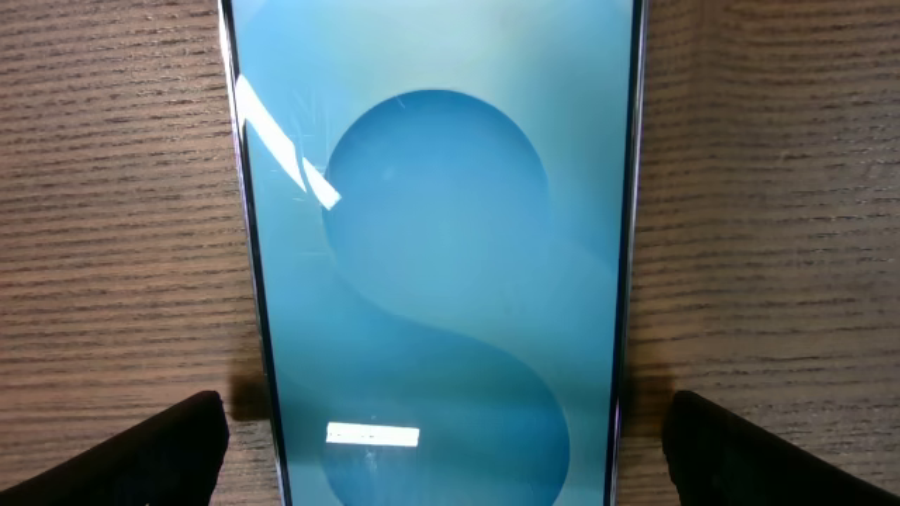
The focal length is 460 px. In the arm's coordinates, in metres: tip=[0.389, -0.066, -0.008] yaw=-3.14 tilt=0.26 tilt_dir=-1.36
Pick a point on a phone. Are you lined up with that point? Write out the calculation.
Phone: pixel (436, 114)
Going straight down, the gripper lands at: (446, 413)
Error right in the image ≈ -0.002 m
Error up in the image ≈ 0.060 m
Image right, in the arm's axes = (cos(yaw), sin(yaw)) = (cos(-3.14), sin(-3.14)) = (-1.000, -0.002)
Image up, in the arm's axes = (-sin(yaw), cos(yaw)) = (0.002, -1.000)
Move = error right × image right + error up × image up = -0.002 × (-1.000, -0.002) + 0.060 × (0.002, -1.000) = (0.002, -0.060) m
Goal = tip + move = (0.389, -0.066) + (0.002, -0.060) = (0.391, -0.126) m
Length of the move = √(0.002² + (-0.060)²) = 0.060 m
Lined up (within 0.02 m)? 0.060 ≥ 0.02, so no
